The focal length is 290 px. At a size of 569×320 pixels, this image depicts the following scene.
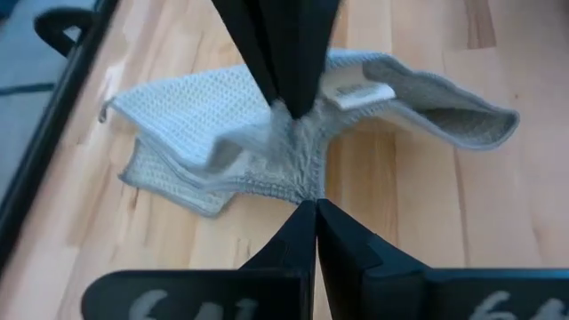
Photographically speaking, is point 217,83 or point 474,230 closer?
point 474,230

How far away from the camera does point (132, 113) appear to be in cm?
32.1

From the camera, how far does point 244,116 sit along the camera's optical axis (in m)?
0.291

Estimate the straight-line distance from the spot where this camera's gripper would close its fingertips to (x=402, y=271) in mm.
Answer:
55

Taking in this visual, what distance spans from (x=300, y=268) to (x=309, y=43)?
59 mm

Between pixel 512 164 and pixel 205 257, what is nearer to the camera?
pixel 512 164

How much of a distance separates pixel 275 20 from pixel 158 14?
16.26 inches

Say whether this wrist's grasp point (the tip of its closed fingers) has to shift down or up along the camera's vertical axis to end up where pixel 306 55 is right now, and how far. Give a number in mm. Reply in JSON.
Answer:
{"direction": "up", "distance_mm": 50}

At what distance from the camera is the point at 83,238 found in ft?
0.975

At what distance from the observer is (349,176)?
0.803ft

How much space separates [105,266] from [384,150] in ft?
0.933

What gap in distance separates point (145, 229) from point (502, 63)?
359 mm

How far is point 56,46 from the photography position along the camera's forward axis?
435mm

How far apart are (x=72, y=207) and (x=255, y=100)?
237mm

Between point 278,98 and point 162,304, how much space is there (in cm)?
7.4

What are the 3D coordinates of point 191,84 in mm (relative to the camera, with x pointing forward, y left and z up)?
(319, 106, 87)

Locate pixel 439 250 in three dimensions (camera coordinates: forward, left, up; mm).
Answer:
(206, -110, -63)

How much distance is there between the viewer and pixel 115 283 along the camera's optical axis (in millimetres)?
36

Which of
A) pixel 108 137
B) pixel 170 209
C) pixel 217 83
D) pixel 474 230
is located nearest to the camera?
pixel 474 230

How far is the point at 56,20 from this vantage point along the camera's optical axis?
0.404 meters

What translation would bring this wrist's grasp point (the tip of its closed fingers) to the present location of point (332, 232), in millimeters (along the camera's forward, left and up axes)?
(-30, -2, 0)

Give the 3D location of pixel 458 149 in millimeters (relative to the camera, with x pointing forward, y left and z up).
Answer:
(228, -137, 10)

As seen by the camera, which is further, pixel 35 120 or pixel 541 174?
pixel 35 120

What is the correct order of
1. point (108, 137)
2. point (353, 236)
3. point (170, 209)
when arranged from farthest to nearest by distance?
point (108, 137), point (170, 209), point (353, 236)

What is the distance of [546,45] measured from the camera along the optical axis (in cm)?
24.0

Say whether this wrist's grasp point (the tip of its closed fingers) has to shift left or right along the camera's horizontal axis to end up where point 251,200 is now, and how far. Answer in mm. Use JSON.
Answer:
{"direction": "left", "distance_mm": 43}

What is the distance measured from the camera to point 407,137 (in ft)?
0.799
